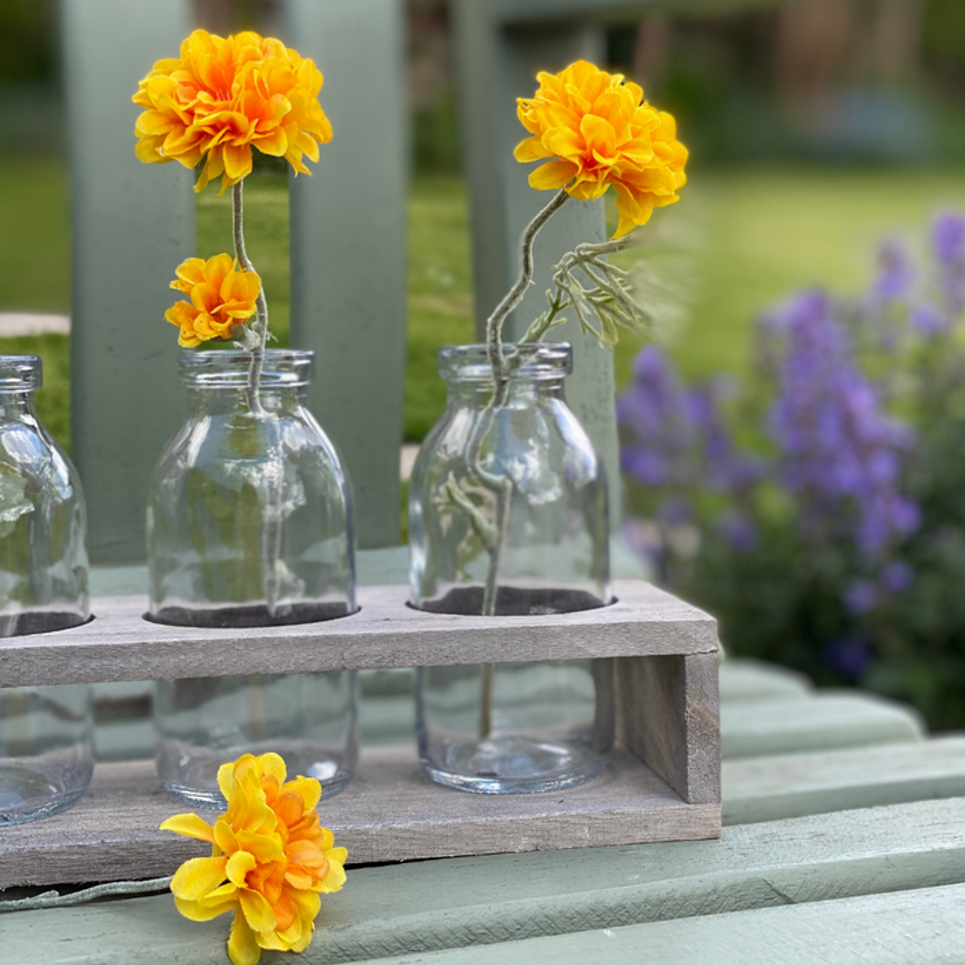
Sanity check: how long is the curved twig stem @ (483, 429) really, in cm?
Approximately 14.5 cm

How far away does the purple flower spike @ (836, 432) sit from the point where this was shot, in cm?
Approximately 99.6 cm

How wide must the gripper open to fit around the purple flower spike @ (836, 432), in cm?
Approximately 5.9 cm

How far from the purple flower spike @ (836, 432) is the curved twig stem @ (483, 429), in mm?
Approximately 538 mm

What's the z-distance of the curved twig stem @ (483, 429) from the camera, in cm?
Approximately 49.3 cm

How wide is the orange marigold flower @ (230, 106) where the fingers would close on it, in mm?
Approximately 42 mm

